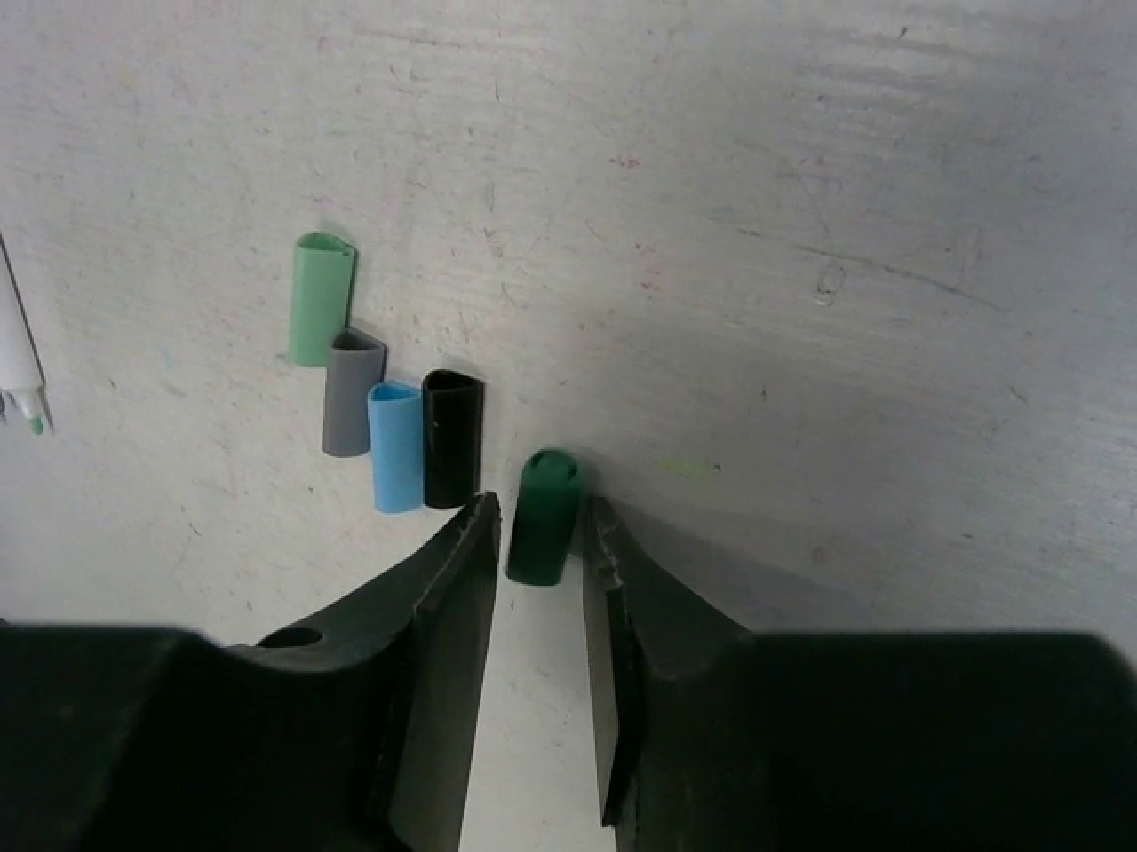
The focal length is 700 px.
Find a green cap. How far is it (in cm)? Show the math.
Pixel: (322, 261)
Opposite edges: (318, 367), (326, 232)
Size in pixels = √((326 - 318)² + (367 - 232)²) = 135 px
Physical size ≈ 3.2 cm
Depth = focal length × physical size / size in pixels = 700 × 3.2 / 135 = 16.6 cm
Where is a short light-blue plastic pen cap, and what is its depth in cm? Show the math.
Pixel: (393, 400)
Opposite edges: (394, 382), (398, 511)
Size in pixels = √((398 - 394)² + (511 - 382)²) = 129 px
Physical size ≈ 3.1 cm
Depth = focal length × physical size / size in pixels = 700 × 3.1 / 129 = 16.8 cm
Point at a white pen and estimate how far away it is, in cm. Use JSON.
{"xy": [22, 380], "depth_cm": 25.8}
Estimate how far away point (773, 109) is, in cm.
10.5
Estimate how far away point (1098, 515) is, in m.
0.10
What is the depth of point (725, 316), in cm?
12.1
